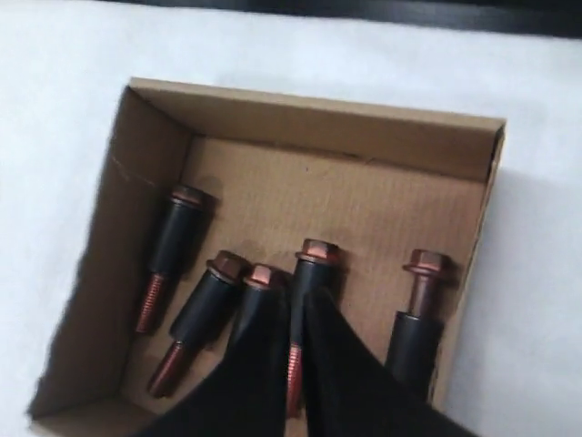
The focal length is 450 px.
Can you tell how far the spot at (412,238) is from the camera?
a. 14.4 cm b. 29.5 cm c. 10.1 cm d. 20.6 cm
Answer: d
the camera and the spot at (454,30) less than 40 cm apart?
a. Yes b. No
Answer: a
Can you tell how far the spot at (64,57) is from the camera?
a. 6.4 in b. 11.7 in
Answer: b
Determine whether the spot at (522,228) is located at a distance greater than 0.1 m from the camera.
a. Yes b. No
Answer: a
